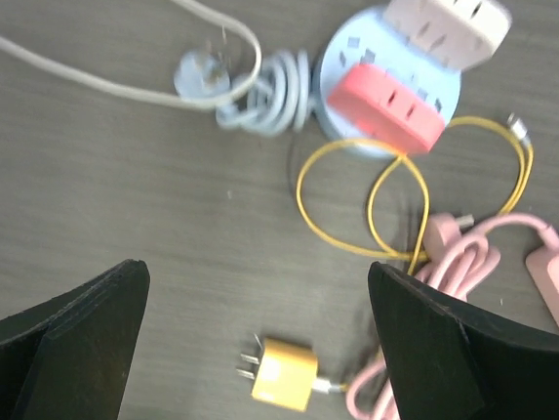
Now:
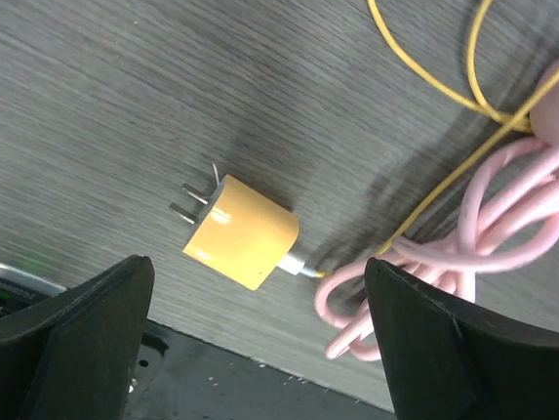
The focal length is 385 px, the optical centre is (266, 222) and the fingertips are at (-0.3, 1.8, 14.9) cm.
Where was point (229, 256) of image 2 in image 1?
[280, 391]
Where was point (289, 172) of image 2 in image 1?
[301, 325]
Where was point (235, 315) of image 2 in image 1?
out of view
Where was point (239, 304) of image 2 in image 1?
out of view
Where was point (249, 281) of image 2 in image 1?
[298, 405]
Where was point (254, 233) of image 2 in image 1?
[291, 370]
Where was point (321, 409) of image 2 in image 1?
out of view
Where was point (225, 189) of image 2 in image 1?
[266, 347]
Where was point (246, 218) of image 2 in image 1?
[283, 362]
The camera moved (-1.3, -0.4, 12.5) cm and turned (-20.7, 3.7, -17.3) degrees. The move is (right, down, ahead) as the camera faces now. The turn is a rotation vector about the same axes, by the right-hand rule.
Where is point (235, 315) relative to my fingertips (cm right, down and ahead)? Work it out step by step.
In image 1: out of view, so can't triangulate
Depth by eye ≈ 23.3 cm
Right of the camera = (x - centre x) × depth / focal length = (235 - 266) × 23.3 / 385 = -1.9 cm
Down from the camera = (y - centre y) × depth / focal length = (315 - 222) × 23.3 / 385 = 5.6 cm
From the fingertips = (right, down, depth) - fingertips = (-1.9, 5.6, 23.3) - (-0.3, 1.8, 14.9) = (-1.6, 3.8, 8.4) cm
Between the fingers? no
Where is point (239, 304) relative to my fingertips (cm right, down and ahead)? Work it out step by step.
In image 1: out of view, so can't triangulate
Depth by eye ≈ 22.9 cm
Right of the camera = (x - centre x) × depth / focal length = (239 - 266) × 22.9 / 385 = -1.6 cm
Down from the camera = (y - centre y) × depth / focal length = (304 - 222) × 22.9 / 385 = 4.9 cm
From the fingertips = (right, down, depth) - fingertips = (-1.6, 4.9, 22.9) - (-0.3, 1.8, 14.9) = (-1.3, 3.1, 8.0) cm
Between the fingers? no
